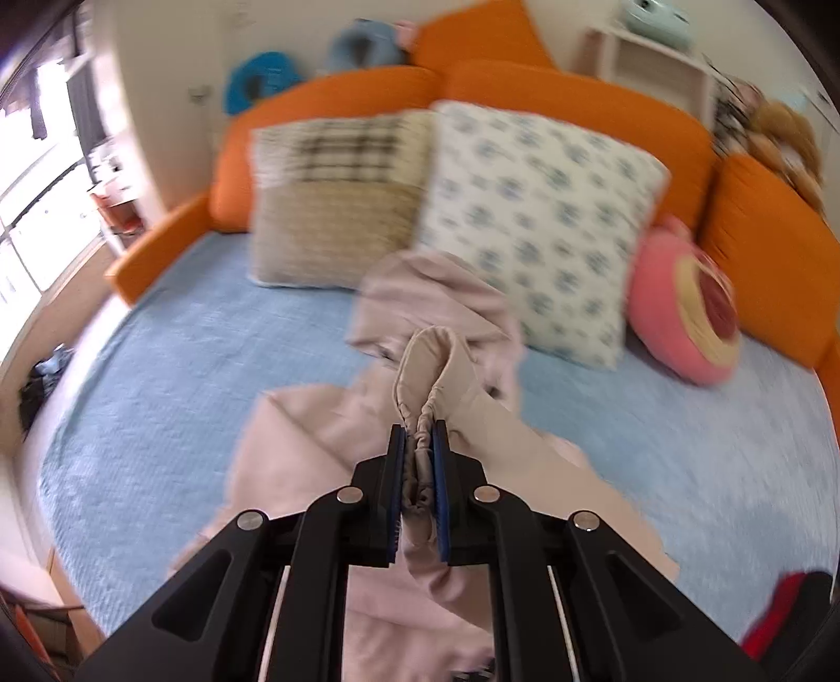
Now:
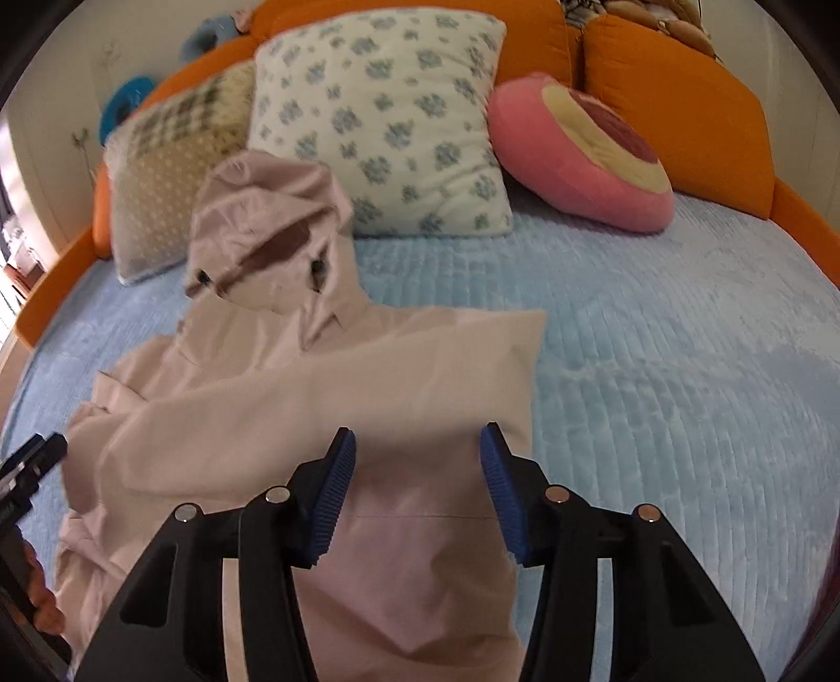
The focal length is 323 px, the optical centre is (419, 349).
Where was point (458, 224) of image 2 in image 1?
[581, 356]
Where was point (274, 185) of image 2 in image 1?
[457, 289]
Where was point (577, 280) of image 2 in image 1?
[644, 429]
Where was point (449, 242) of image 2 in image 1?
[571, 367]
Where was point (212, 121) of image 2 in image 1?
[389, 177]
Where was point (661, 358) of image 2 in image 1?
[671, 500]
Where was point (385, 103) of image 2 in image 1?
[562, 249]
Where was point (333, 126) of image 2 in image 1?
[515, 252]
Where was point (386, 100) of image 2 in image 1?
[564, 246]
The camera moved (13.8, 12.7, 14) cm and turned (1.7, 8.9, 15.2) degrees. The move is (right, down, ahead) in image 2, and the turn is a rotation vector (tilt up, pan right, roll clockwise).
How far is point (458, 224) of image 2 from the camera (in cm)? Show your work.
Match in image 1: (581, 356)
Lens distortion: too large to triangulate
Estimated depth ≈ 38.7 cm
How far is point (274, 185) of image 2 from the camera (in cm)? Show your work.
Match in image 1: (457, 289)
Lens distortion: too large to triangulate
Estimated depth ≈ 31.9 cm
